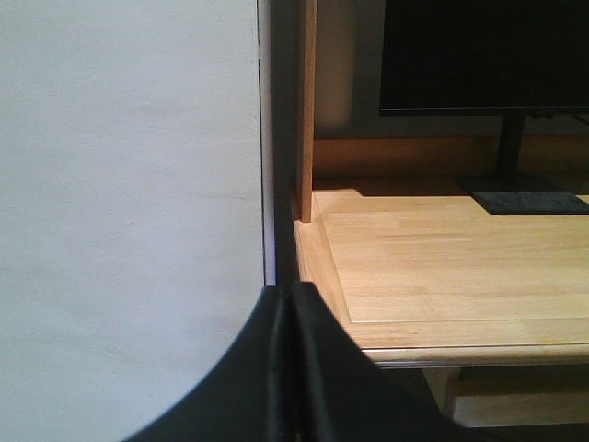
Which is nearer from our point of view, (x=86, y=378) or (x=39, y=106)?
(x=39, y=106)

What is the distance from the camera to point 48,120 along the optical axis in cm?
65.0

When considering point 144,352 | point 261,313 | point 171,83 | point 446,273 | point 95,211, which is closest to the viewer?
point 261,313

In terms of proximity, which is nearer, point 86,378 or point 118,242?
point 118,242

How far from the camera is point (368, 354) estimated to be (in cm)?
44.7

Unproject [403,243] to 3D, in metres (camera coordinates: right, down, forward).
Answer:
(0.171, 0.061, 0.658)

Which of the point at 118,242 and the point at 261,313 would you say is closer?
the point at 261,313

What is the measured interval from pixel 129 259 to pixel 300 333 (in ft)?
2.277

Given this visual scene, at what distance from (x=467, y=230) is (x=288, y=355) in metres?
0.641

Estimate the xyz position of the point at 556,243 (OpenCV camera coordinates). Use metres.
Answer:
(0.384, 0.060, 0.652)

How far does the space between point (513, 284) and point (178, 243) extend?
482mm

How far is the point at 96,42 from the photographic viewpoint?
612mm

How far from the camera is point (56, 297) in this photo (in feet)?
2.500

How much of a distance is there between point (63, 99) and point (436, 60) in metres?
0.552

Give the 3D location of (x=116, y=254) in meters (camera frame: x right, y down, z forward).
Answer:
(-0.270, 0.085, 0.736)

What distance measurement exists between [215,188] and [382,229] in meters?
0.263

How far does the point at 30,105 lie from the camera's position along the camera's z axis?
64.1 cm

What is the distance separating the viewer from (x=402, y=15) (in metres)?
0.683

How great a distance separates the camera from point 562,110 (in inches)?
28.90

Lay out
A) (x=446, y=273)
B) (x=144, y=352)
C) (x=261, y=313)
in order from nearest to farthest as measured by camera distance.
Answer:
(x=261, y=313)
(x=446, y=273)
(x=144, y=352)

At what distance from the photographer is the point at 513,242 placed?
25.82 inches

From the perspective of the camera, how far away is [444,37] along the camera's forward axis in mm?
695

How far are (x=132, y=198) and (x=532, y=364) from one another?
56.4 cm
